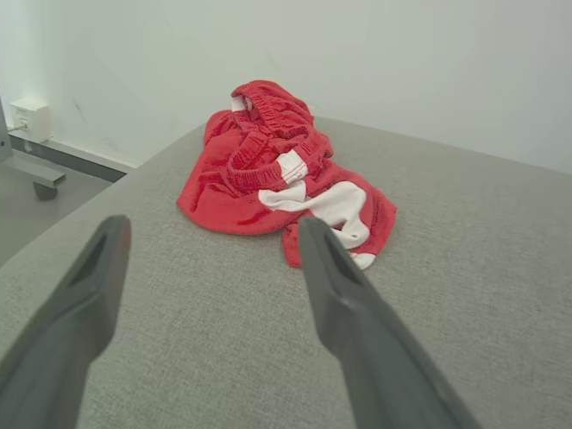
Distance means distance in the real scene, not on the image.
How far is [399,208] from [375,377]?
0.30 metres

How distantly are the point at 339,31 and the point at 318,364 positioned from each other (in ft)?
1.90

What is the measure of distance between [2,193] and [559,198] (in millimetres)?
1054

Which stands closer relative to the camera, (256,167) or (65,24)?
(256,167)

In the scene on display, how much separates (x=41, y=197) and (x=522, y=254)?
0.91m

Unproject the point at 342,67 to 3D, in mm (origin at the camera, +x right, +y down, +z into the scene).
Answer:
(89, -237, 702)

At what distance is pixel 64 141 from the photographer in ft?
3.12

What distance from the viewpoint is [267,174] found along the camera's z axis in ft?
1.05

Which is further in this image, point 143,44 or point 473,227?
point 143,44

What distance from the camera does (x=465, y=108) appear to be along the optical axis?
681 millimetres

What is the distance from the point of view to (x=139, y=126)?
0.86 metres

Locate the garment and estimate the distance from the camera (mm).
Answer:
(280, 168), 320 mm

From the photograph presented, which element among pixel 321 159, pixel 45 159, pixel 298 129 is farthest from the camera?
pixel 45 159

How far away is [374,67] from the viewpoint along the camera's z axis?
69.0 centimetres

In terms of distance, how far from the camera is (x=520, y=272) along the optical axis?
1.039ft

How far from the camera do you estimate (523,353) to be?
261 millimetres

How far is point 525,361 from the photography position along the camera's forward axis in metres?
0.26

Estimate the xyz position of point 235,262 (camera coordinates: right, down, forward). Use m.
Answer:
(-0.036, 0.034, 0.293)
